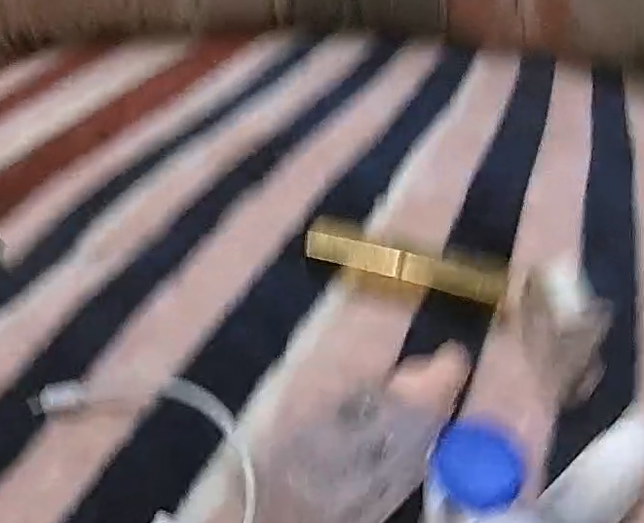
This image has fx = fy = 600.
- Depth reading at the white tube at x=606, y=483? Answer in cm.
- 16.1 cm or so.
- Depth difference? the spot at x=121, y=214 vs. the blue-capped bottle at x=479, y=488. Answer in cm.
- 15.8 cm more distance.
- Looking at this photo, what's the depth of the gold bar at x=406, y=269? Answer in cm.
- Maybe 24.8 cm.
- Which one is closer to the lens, the spot at x=444, y=324 or the spot at x=65, y=498, in this image?
- Pretty sure it's the spot at x=65, y=498.
